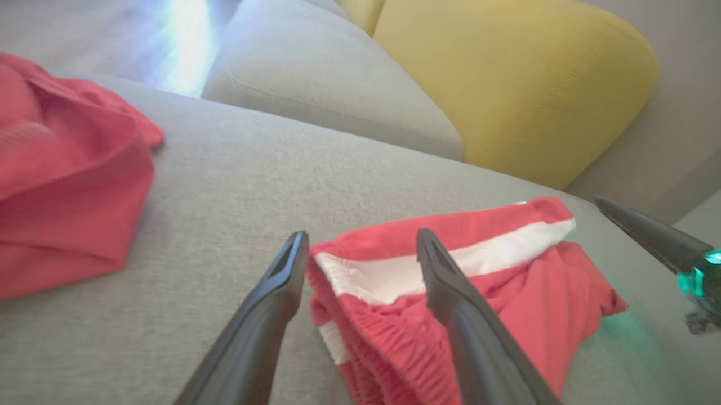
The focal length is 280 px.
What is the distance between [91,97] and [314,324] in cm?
20.5

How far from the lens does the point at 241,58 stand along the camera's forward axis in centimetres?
48.9

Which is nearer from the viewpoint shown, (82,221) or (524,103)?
(82,221)

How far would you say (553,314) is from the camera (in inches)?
6.63

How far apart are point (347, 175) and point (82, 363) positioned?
0.703 feet

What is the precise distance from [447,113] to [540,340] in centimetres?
75.6

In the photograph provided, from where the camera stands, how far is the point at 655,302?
317 millimetres

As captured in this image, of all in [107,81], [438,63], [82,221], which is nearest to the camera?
[82,221]

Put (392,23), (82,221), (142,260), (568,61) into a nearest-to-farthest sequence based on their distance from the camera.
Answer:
(82,221)
(142,260)
(568,61)
(392,23)

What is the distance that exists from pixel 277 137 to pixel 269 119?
4.1cm

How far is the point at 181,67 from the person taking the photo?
1.146 m

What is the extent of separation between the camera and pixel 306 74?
1.683 feet

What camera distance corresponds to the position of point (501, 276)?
0.187 meters

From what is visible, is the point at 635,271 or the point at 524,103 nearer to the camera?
the point at 635,271

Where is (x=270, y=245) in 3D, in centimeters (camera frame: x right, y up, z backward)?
(-5.7, -1.9, -17.3)

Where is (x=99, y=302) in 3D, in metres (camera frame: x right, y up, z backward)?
(-0.118, -0.040, -0.119)

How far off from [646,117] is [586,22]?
298 millimetres

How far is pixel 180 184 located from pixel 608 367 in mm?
348

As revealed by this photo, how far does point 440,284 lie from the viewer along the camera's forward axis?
0.080 meters

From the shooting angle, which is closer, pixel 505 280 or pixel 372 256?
pixel 372 256

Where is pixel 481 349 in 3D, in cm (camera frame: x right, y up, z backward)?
(2.7, -3.0, -6.1)

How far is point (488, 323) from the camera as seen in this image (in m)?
0.067

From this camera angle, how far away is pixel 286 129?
0.297m
